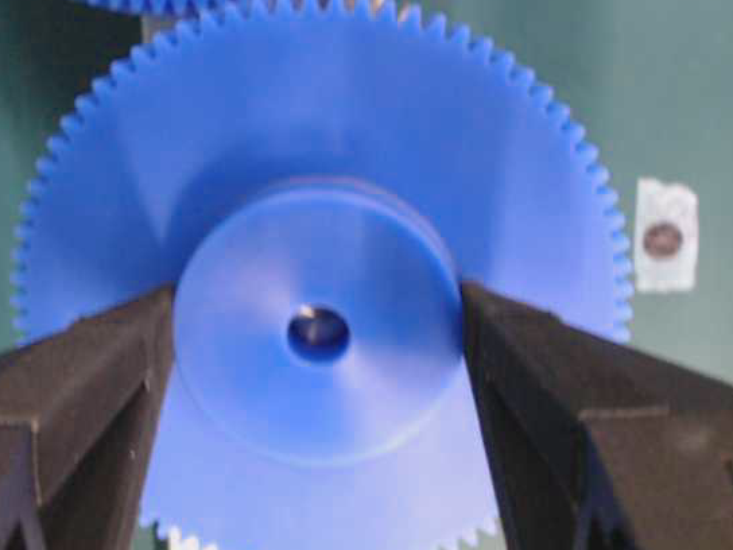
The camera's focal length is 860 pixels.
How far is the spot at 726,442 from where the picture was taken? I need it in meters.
The depth of the spot at 726,442 is 0.091 meters.

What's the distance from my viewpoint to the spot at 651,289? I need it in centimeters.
The distance from the camera to the spot at 651,289 is 24.7 centimeters.

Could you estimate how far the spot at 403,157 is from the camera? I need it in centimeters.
The camera is separated from the spot at 403,157 by 16.2 centimeters.

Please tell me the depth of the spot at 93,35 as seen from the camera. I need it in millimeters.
The spot at 93,35 appears at a camera distance of 228 millimeters.

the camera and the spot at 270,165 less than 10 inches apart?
yep

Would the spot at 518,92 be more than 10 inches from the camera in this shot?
nope

